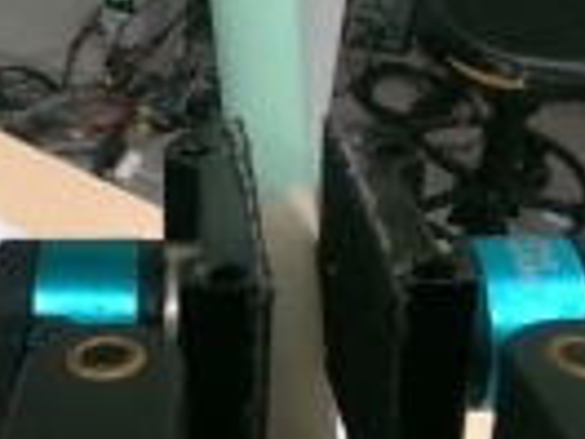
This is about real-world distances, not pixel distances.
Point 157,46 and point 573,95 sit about 3.0 ft from each other.
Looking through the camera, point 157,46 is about 6.2 ft away.
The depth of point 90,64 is 6.1 ft.
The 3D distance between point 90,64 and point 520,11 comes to 2.9 ft.
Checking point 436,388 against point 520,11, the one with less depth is point 436,388.
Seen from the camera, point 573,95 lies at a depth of 4.0 ft.
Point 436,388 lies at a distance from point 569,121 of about 6.2 ft.
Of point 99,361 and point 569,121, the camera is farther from point 569,121.
